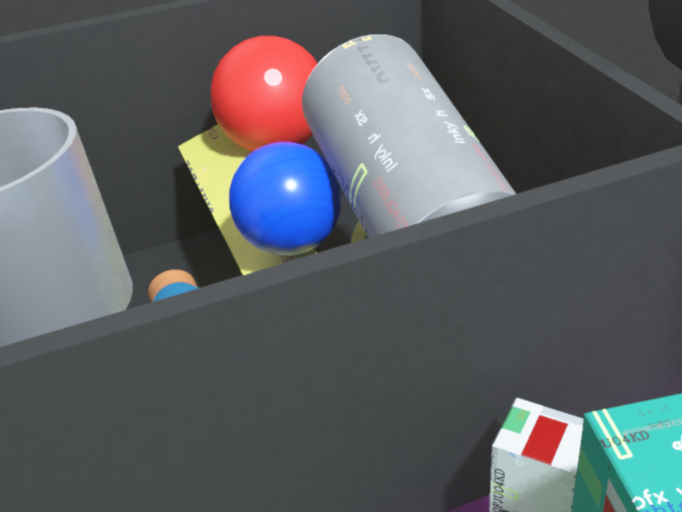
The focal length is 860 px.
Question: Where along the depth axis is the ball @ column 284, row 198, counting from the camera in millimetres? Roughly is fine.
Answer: 405 millimetres

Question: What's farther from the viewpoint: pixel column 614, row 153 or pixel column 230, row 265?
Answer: pixel column 230, row 265

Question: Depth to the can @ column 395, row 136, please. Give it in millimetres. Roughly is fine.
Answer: 374 millimetres

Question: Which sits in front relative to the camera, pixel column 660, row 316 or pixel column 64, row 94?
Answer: pixel column 660, row 316

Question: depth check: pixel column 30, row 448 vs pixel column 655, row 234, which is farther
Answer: pixel column 655, row 234

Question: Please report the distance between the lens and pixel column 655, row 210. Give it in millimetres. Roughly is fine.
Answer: 361 millimetres

